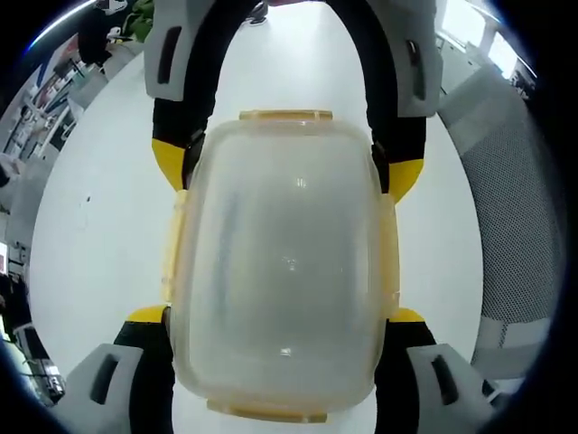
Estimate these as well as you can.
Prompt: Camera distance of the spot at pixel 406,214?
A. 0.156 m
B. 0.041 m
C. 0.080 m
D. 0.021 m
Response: A

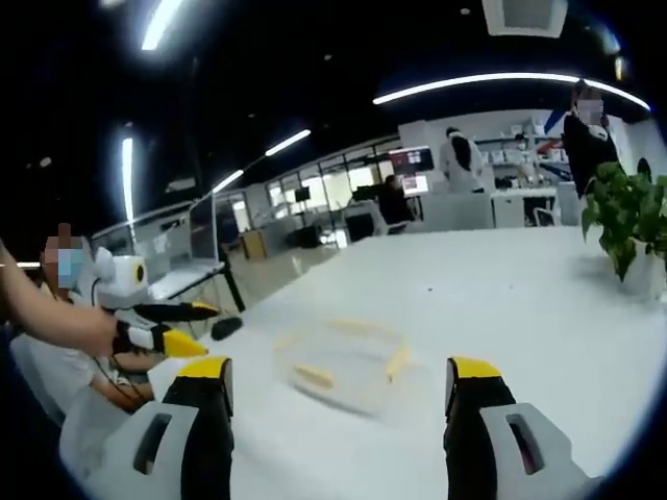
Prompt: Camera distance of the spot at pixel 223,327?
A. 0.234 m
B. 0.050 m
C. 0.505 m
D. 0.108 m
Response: C

